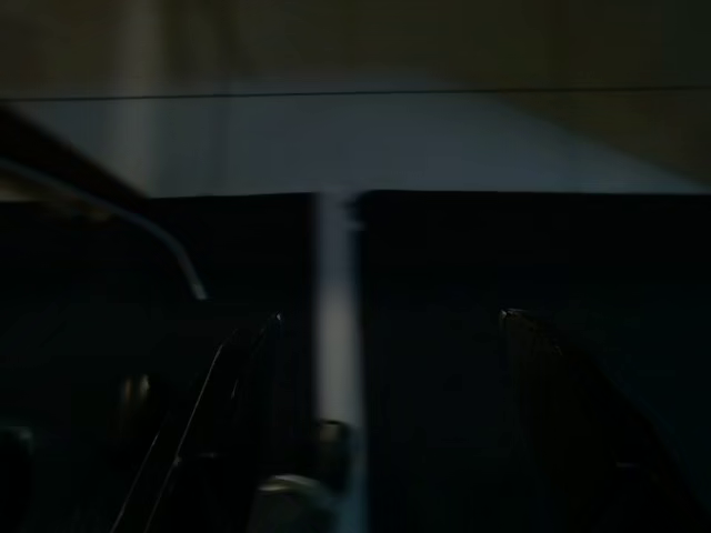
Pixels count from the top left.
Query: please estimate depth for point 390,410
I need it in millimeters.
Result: 623 mm
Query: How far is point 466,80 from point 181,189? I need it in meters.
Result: 0.546 m
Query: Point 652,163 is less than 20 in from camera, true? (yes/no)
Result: No
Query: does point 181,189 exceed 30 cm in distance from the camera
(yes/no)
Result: Yes
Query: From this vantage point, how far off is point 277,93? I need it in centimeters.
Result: 79.9 cm
